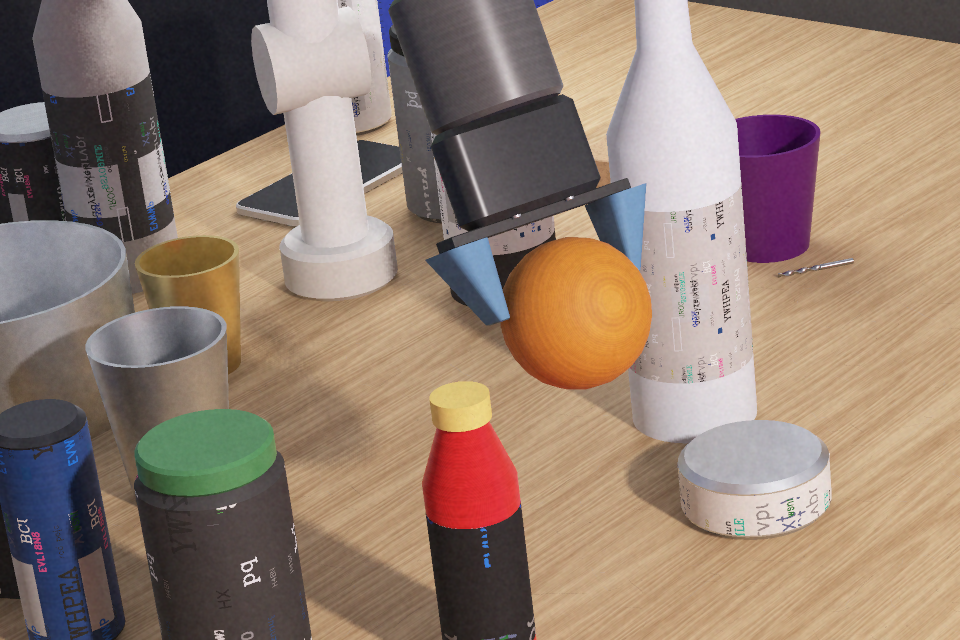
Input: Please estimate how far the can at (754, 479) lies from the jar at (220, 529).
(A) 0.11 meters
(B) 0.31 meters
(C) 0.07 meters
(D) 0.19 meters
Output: B
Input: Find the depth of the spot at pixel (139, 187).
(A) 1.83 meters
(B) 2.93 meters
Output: A
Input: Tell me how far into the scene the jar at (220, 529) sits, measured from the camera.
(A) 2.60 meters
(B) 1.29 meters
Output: B
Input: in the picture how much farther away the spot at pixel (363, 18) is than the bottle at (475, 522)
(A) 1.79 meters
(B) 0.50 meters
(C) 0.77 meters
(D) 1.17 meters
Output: C
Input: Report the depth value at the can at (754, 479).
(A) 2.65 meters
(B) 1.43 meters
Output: B
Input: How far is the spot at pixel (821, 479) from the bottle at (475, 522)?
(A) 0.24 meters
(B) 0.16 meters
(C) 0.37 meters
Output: A
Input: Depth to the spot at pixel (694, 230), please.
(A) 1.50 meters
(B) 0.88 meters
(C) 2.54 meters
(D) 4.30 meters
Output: A
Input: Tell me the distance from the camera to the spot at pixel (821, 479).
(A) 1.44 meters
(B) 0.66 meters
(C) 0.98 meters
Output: A
